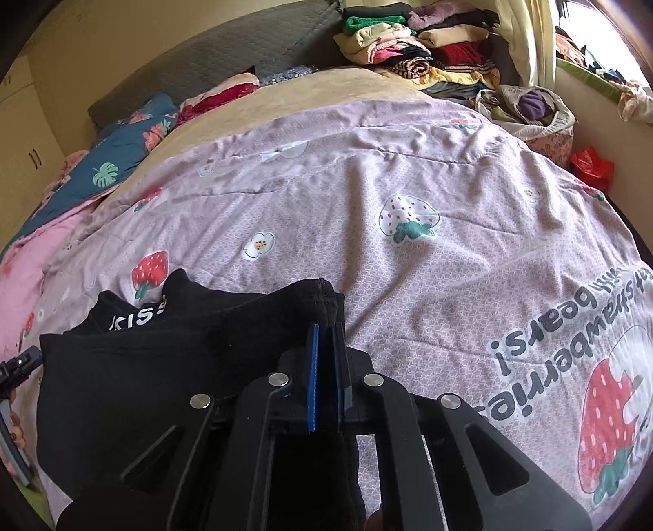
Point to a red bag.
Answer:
[591,168]

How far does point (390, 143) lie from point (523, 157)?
0.20 metres

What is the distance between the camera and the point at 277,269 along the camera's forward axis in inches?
7.97

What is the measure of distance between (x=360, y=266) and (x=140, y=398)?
191mm

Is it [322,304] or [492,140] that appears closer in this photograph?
[322,304]

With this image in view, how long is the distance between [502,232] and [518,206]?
4.8 centimetres

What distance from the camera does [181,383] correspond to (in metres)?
0.14

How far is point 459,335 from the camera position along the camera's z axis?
13.5cm

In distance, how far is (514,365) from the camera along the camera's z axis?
11.1cm

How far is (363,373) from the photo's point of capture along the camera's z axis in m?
0.08

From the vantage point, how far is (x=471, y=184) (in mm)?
222

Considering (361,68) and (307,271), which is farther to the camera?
(361,68)

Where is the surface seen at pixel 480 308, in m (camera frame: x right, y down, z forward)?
(0.102, 0.026, 0.139)

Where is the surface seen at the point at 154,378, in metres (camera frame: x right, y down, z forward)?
(-0.122, 0.079, 0.136)

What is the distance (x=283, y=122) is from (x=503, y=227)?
0.39 m

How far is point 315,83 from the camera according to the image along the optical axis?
847 mm

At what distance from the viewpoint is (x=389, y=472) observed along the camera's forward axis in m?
0.04
